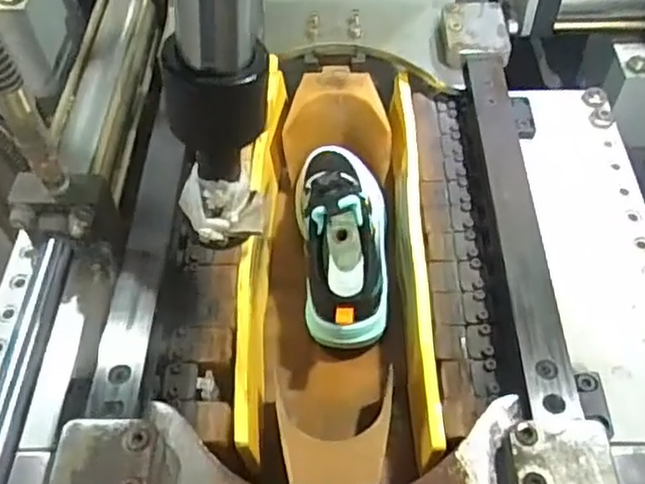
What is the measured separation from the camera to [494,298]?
0.518 metres

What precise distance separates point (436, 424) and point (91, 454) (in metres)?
0.234

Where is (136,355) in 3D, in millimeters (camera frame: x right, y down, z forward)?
(-129, 79, 460)

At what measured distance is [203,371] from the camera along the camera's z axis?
1.623ft

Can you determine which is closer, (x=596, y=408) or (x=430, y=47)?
(x=596, y=408)

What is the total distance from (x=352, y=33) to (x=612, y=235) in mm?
335

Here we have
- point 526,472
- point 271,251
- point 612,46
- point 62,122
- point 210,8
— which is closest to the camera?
point 210,8

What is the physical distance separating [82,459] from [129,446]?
2.8 centimetres

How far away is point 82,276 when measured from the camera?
20.85 inches

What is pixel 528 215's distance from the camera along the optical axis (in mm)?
526

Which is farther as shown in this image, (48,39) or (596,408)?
(48,39)

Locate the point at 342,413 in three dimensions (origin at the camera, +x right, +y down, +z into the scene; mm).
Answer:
(17, 146, 557)

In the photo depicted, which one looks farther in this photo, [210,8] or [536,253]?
[536,253]

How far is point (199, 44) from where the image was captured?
0.331 m

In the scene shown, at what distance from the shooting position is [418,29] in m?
0.701

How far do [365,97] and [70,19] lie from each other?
0.336m

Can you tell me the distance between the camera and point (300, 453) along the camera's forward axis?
1.580 ft

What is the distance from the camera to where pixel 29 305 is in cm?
46.3

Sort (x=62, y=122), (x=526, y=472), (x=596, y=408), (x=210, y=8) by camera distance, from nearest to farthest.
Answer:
(x=210, y=8), (x=526, y=472), (x=596, y=408), (x=62, y=122)

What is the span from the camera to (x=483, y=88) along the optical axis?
61.9 cm

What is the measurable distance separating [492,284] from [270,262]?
220 millimetres

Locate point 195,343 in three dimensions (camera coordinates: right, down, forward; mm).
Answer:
(-98, 79, 508)

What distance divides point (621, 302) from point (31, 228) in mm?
465
